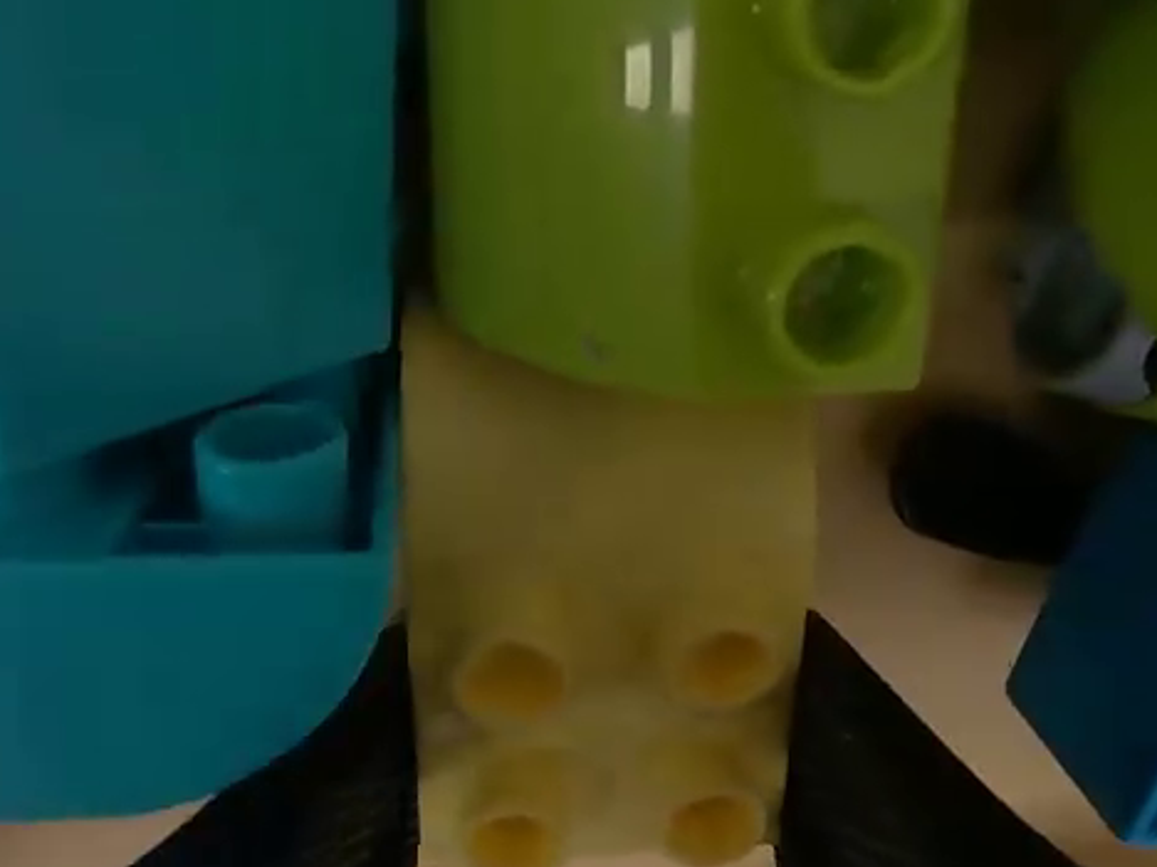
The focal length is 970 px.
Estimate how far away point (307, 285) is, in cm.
6.0
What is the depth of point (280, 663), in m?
0.06
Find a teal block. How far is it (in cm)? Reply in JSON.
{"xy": [159, 139], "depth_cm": 5.2}
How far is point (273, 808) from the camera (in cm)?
6.0
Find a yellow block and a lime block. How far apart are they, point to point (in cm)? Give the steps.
Yellow block: pixel (614, 519), depth ≈ 7.2 cm
Lime block: pixel (688, 117), depth ≈ 5.2 cm
Gap across the image ≈ 2.6 cm
Depth gap = 7.2 − 5.2 = 2.0 cm
Distance = √(gap across the image² + depth gap²) = √(2.6² + 2.0²) = 3.3 cm
